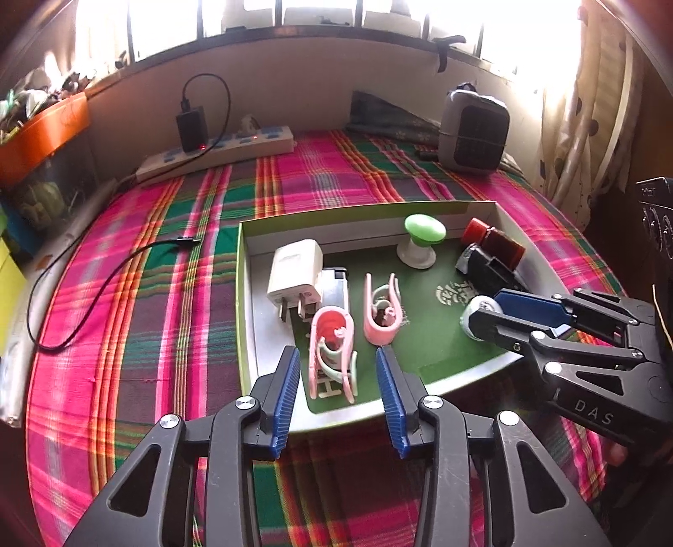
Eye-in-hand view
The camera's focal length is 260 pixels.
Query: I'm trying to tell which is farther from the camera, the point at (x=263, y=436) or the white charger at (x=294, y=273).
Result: white charger at (x=294, y=273)
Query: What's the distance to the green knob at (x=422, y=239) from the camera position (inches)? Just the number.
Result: 7.1
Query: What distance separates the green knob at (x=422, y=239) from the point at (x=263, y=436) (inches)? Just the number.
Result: 6.4
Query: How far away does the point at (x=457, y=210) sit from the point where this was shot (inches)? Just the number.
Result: 8.6
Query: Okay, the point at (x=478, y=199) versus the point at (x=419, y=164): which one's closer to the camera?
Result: point at (x=478, y=199)
